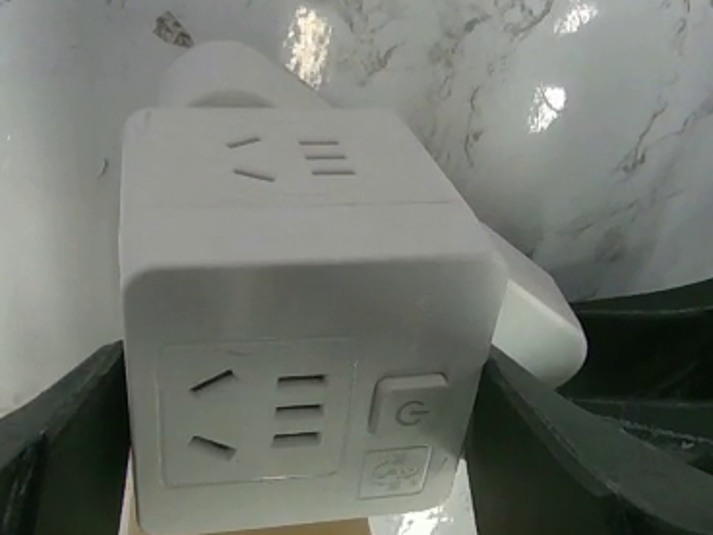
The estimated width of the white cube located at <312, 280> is 57 millimetres.
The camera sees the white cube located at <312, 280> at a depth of 110 millimetres.
